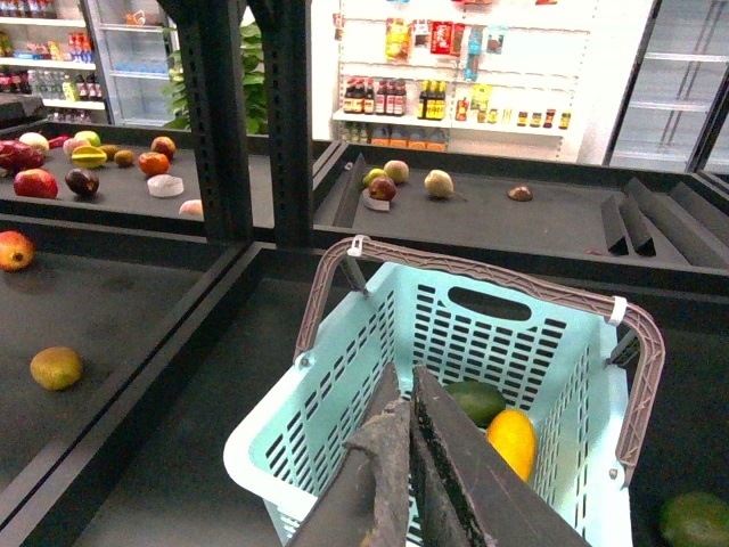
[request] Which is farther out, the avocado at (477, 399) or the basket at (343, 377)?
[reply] The avocado
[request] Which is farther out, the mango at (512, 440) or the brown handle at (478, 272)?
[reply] The mango
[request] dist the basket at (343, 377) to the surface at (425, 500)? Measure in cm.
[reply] Roughly 43.4 centimetres
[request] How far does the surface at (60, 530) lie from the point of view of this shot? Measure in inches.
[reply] Roughly 17.7 inches
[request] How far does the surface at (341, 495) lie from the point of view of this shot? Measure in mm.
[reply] Roughly 66 millimetres
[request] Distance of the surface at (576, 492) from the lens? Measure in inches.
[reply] Roughly 15.0 inches
